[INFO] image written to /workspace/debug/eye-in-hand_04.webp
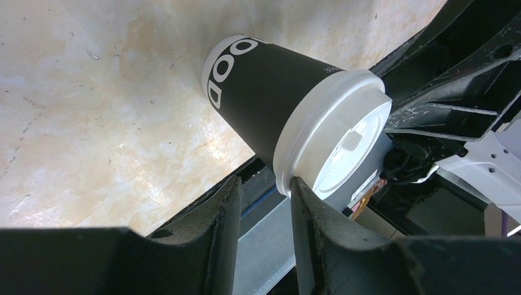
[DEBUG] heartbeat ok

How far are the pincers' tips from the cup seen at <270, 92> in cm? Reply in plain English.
The gap is 5.1 cm.
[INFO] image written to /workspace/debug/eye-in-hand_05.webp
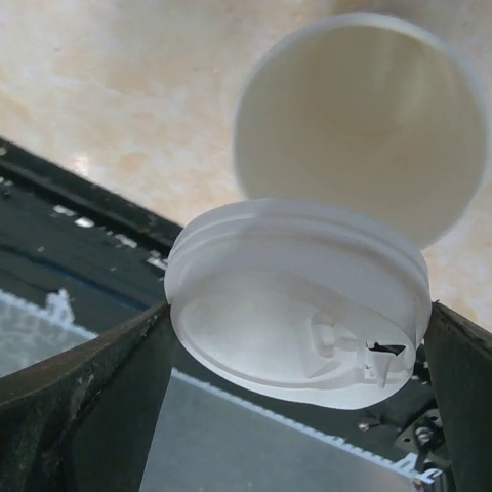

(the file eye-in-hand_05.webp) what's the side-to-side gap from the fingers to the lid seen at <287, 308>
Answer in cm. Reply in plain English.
About 0.3 cm to the left.
